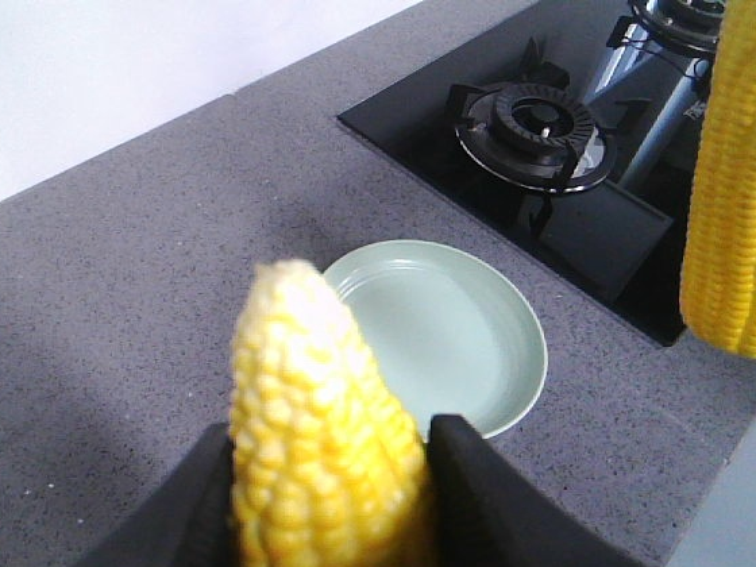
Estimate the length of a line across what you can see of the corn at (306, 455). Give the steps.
Actual size: about 3.0 cm
Opposite edges: (234, 457), (423, 452)
Apparent size = sqrt((423 - 234)^2 + (457 - 452)^2) = 189 px
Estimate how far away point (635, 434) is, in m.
0.535
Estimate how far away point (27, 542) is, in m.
0.433
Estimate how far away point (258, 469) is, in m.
0.097
